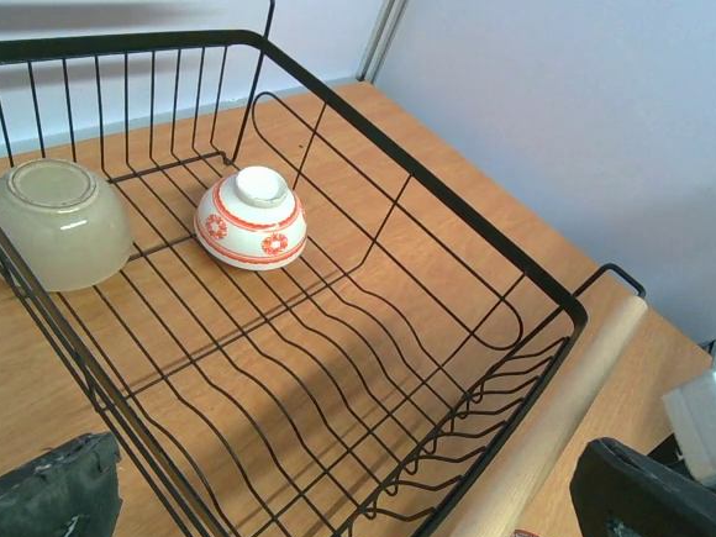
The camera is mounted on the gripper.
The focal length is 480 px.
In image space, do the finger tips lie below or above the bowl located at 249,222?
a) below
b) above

a

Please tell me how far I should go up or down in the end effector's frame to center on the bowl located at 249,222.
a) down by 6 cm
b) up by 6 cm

a

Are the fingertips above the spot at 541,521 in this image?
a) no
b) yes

b

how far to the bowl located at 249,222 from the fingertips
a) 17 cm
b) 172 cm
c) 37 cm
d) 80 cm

c

